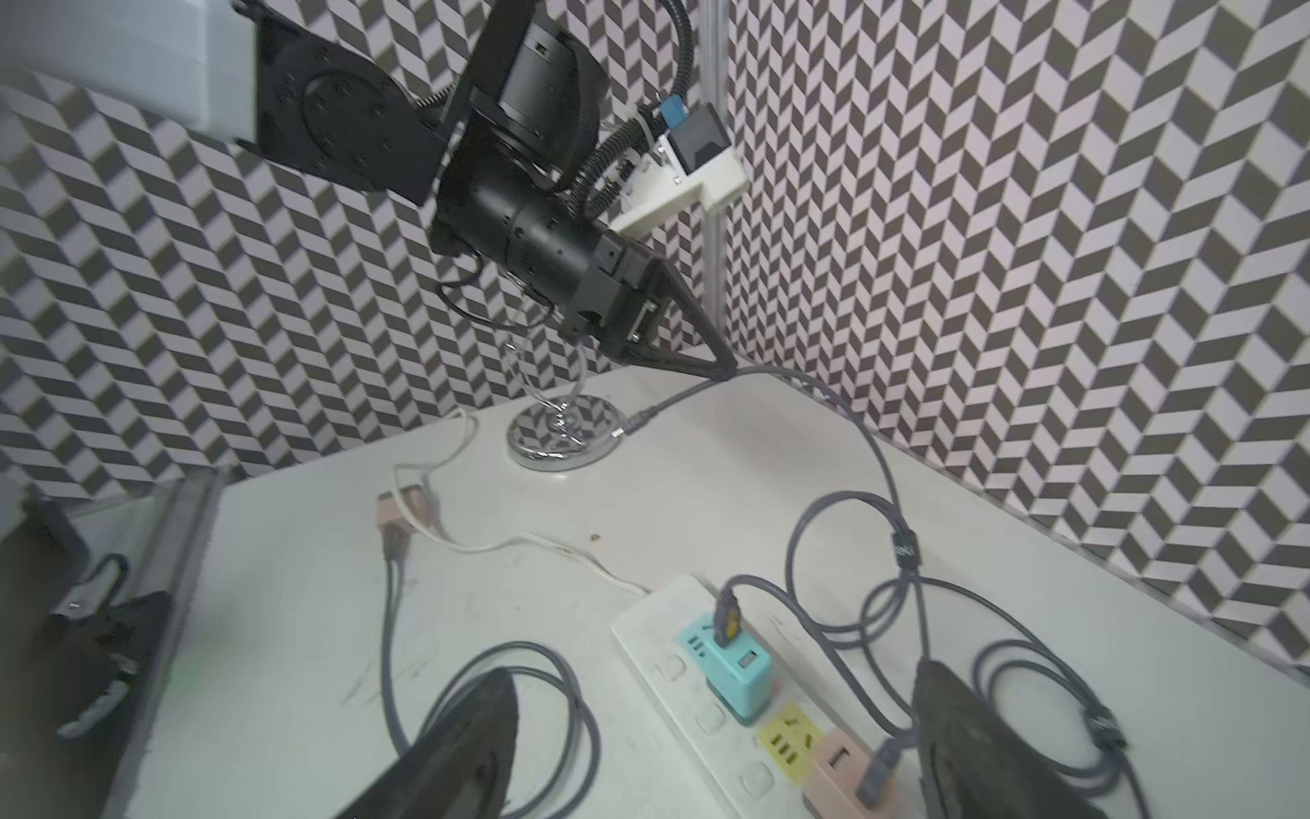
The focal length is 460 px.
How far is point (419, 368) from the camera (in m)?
0.63
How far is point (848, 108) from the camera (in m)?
0.52
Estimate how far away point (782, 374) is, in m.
0.71
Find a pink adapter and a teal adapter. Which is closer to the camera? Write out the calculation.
Pink adapter: pixel (843, 769), depth ~ 22.9 cm
Teal adapter: pixel (722, 659), depth ~ 27.7 cm
Comparison: 22.9 < 27.7
Answer: pink adapter
